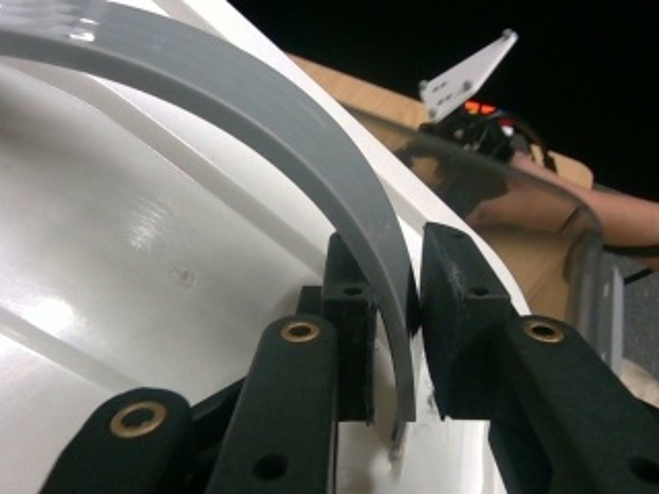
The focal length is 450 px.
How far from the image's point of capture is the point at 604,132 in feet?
3.37

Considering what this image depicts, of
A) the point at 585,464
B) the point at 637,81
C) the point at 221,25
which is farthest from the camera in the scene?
the point at 637,81

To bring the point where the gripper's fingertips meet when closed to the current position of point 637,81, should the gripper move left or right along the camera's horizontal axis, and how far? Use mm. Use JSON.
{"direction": "right", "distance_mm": 638}

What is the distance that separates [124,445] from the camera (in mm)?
54

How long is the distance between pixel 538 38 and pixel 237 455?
3.366ft

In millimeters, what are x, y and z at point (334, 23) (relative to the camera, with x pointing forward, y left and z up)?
(937, -12, 469)

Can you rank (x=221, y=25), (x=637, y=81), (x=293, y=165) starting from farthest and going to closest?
1. (x=637, y=81)
2. (x=221, y=25)
3. (x=293, y=165)

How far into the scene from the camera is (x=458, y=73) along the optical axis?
37.4 centimetres

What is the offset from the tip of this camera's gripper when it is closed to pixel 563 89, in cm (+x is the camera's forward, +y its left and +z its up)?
(84.3, -50.1, 35.6)

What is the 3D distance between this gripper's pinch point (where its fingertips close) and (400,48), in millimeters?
943

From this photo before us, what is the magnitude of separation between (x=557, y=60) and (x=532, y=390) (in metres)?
1.04

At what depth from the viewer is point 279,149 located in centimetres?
7.3

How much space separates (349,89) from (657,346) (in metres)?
0.94

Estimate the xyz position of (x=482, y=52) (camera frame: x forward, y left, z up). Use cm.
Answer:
(36.4, -12.8, 16.2)

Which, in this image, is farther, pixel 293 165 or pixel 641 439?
pixel 293 165

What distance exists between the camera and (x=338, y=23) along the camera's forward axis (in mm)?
935

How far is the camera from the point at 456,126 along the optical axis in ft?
1.25

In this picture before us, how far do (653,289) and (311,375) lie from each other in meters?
1.30

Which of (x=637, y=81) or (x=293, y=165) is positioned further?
(x=637, y=81)

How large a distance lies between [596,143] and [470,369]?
119.0 cm

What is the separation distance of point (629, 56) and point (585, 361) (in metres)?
1.07

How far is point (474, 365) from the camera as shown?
0.262 feet

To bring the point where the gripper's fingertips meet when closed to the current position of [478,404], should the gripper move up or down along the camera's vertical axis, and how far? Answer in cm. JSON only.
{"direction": "down", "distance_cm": 2.2}

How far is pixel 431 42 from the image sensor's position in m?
0.92

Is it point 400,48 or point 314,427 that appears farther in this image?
point 400,48

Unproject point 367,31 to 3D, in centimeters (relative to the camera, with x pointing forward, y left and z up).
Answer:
(93.0, -8.1, 45.1)

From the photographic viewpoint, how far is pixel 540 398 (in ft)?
0.19
